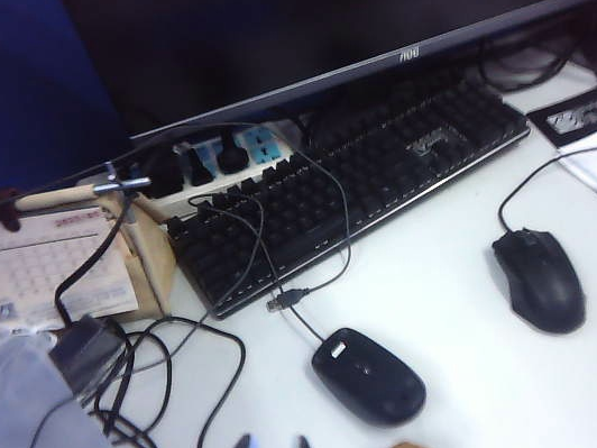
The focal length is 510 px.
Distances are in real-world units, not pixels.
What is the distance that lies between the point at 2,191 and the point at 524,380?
1.590 ft

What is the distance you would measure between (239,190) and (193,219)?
0.062 meters

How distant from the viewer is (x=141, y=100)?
0.489 m

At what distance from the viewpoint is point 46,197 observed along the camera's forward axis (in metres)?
0.455

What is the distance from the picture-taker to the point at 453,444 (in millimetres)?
408

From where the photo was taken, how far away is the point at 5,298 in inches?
19.25

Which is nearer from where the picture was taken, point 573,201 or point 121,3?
point 121,3

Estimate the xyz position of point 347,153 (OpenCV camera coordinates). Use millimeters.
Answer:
(57, -83, 597)

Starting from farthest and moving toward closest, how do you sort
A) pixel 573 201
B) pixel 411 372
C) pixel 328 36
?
1. pixel 573 201
2. pixel 328 36
3. pixel 411 372

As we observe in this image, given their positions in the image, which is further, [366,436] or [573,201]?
[573,201]

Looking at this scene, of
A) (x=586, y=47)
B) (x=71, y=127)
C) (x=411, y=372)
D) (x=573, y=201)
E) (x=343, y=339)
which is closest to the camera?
(x=411, y=372)

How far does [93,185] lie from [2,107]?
20.8 centimetres

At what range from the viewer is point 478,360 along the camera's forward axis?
17.79 inches

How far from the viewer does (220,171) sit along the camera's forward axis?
0.631 metres

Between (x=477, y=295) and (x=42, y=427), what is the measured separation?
405 mm

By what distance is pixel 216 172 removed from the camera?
63.1 cm

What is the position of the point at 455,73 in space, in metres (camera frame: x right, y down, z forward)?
(0.202, -0.194, 0.655)

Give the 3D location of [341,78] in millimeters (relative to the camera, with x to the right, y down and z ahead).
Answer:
(46, -154, 542)

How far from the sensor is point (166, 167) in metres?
0.586

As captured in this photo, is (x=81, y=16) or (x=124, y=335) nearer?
(x=81, y=16)

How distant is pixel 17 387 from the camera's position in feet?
1.498

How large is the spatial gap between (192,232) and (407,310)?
0.791 ft

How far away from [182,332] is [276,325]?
0.096m
